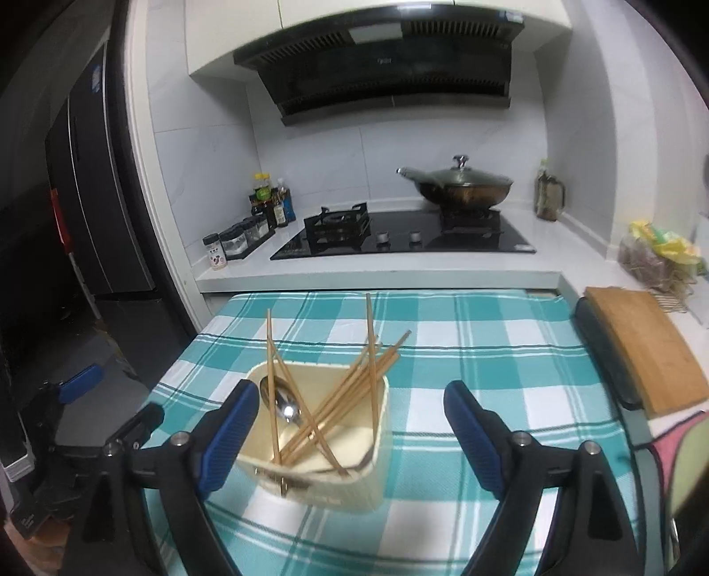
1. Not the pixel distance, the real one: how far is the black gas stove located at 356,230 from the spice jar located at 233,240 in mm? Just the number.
399
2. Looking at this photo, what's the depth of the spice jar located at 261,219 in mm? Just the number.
960
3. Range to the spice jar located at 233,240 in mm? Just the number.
817
